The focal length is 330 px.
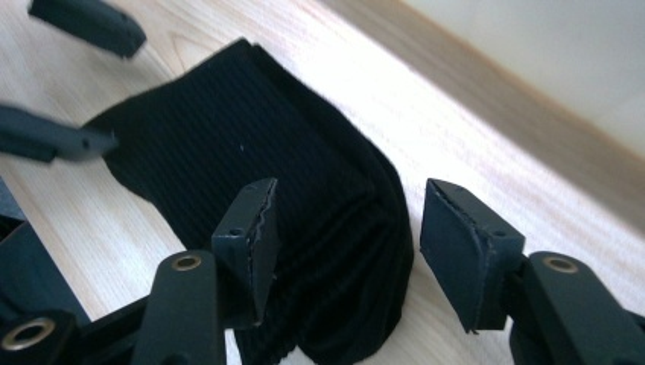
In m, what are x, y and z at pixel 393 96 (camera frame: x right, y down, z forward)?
(0.032, -0.039, 0.150)

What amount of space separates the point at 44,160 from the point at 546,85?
0.195 m

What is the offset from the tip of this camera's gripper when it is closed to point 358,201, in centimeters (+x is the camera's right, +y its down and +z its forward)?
(0.5, 0.1, 1.7)

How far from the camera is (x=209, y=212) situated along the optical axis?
0.132 metres

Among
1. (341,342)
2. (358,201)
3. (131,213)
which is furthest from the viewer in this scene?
(131,213)

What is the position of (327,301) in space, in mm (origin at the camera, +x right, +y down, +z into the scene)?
(2, 38, 104)

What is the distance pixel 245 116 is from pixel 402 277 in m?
0.091

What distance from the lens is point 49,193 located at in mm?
179

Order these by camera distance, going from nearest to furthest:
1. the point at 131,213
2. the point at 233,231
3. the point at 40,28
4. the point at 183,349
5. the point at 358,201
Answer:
the point at 183,349 < the point at 233,231 < the point at 358,201 < the point at 131,213 < the point at 40,28

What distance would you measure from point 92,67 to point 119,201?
0.088 meters

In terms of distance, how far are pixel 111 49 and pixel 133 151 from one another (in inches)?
1.90

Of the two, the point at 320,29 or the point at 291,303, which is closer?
the point at 291,303

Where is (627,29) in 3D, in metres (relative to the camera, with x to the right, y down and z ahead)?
(0.079, -0.039, 0.085)

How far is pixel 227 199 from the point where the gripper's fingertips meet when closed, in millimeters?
50

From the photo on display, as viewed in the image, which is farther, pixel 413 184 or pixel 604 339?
pixel 413 184

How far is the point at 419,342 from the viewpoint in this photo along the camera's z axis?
0.414 ft

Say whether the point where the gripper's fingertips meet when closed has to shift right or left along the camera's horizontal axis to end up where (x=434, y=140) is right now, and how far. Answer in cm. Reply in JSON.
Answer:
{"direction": "right", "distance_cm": 3.9}

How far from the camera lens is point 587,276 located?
2.40 inches

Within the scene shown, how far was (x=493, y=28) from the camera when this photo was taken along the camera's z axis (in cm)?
12.2

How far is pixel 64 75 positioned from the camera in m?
0.197

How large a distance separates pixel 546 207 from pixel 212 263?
12.5cm

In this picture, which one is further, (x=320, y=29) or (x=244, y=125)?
(x=320, y=29)

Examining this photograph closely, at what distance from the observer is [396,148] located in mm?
144

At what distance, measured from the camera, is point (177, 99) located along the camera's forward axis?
0.151 meters

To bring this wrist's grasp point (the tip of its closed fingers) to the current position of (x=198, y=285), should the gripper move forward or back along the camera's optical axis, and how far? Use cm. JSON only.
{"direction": "back", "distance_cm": 5.2}

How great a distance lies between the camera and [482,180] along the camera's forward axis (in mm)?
134

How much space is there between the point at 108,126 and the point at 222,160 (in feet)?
0.228
